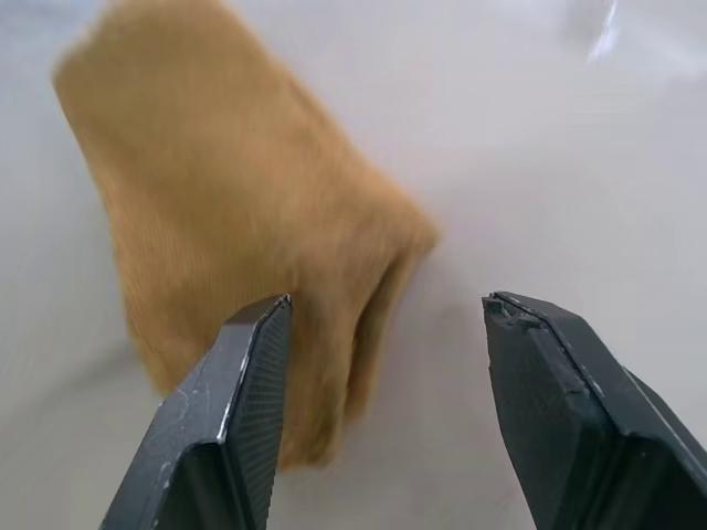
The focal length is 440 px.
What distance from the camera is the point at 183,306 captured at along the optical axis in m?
0.108

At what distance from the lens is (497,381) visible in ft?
0.290

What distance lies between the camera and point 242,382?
0.215 feet

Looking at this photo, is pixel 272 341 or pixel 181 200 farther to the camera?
pixel 181 200

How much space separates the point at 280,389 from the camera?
0.269 feet

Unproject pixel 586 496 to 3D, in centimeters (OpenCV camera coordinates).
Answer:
(3.4, 3.3, 6.1)

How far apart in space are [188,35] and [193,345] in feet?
0.338

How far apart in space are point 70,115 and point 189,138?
45 millimetres

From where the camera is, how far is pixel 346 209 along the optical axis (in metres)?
0.110

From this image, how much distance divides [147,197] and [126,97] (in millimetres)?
39

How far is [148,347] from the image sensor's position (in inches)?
4.17

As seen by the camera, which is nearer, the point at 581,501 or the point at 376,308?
the point at 581,501

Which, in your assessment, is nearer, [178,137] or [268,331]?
[268,331]

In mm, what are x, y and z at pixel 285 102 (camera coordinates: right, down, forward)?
(-19, -51, 135)

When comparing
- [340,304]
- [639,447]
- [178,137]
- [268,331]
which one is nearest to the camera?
[639,447]

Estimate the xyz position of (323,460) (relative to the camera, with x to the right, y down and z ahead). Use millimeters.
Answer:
(-5, 42, 92)

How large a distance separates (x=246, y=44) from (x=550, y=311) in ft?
0.413

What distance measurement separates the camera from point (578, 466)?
0.199ft

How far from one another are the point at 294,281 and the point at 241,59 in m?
0.084

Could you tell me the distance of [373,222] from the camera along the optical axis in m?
0.109

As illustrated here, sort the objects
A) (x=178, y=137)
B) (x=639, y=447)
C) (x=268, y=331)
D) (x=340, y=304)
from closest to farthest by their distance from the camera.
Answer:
(x=639, y=447) → (x=268, y=331) → (x=340, y=304) → (x=178, y=137)

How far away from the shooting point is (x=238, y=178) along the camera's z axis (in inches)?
4.62
